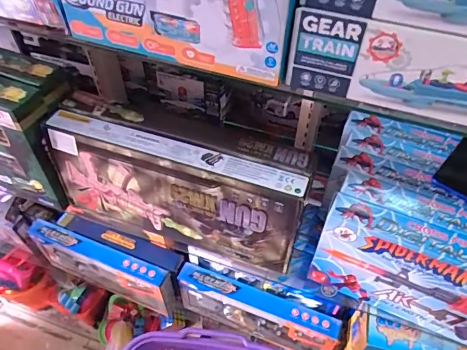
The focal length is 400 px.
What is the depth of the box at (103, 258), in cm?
99.0
